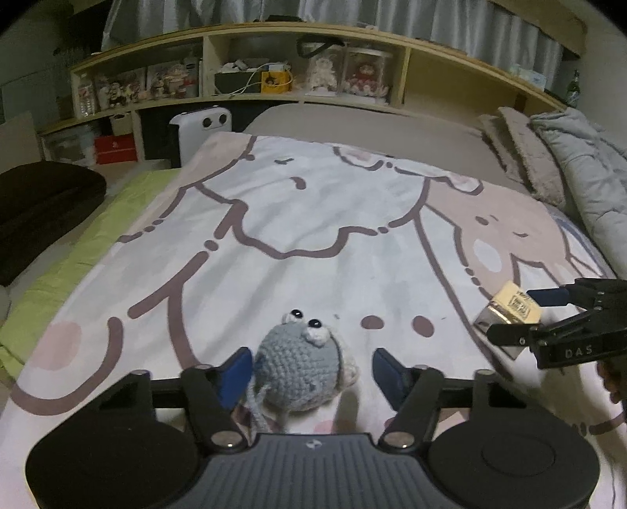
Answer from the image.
[INFO] the spot at pixel (359, 194) camera depth: 15.1 inches
[INFO] depth reading for the spot at pixel (275, 220): 12.0 inches
[INFO] est. distance the spot at pixel (275, 220) to the spot at pixel (365, 56): 37.0 inches
[INFO] the spot at pixel (298, 156) depth: 17.3 inches
